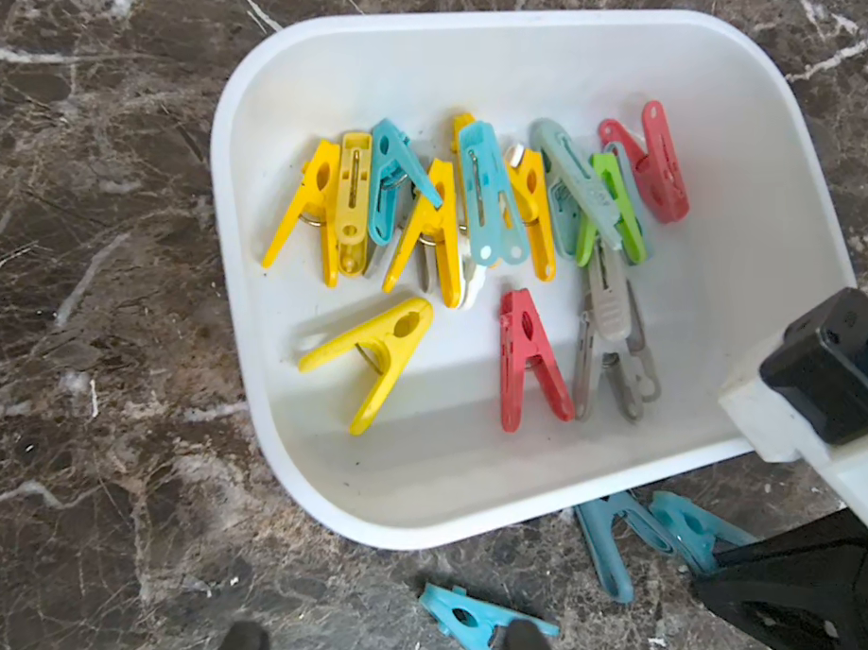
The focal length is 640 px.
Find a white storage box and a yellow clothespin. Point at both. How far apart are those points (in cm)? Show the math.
White storage box: at (430, 479), depth ≈ 24.7 cm
Yellow clothespin: at (386, 337), depth ≈ 24.7 cm
Gap in the image plane ≈ 5.4 cm
Depth gap = 24.7 - 24.7 = 0.0 cm
Total distance = sqrt(gap in the image plane^2 + depth gap^2) = sqrt(5.4^2 + 0.0^2) = 5.4 cm
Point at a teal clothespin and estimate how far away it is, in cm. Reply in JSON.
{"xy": [468, 617], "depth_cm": 24.4}
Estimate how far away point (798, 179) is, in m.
0.267
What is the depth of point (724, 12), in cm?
36.1
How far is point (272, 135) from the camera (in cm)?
25.3
